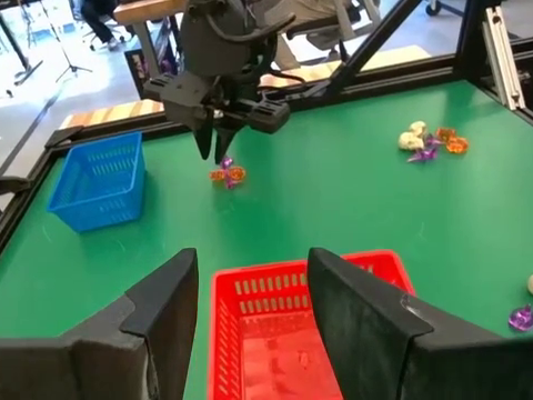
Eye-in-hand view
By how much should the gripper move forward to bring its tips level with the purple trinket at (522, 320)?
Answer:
13.6 centimeters
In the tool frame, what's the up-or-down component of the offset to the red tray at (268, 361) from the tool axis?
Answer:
17.9 centimeters down
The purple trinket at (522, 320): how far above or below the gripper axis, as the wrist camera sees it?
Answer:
12.7 centimeters down
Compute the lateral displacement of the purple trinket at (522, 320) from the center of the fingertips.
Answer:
22.9 centimeters to the right
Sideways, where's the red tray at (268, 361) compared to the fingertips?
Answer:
3.2 centimeters to the right
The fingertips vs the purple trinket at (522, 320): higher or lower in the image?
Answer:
higher
